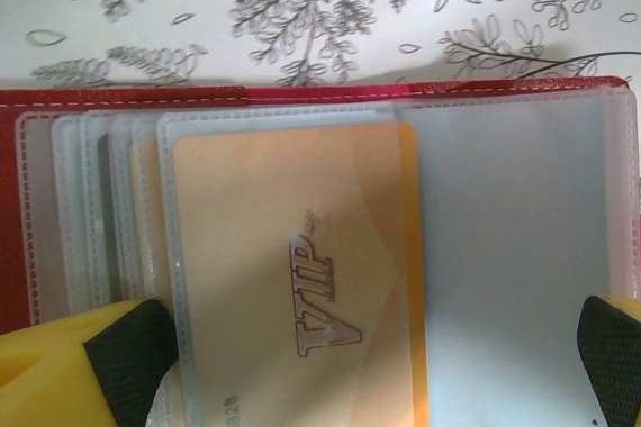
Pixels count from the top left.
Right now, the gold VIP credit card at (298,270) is 1.9cm from the gripper tips.
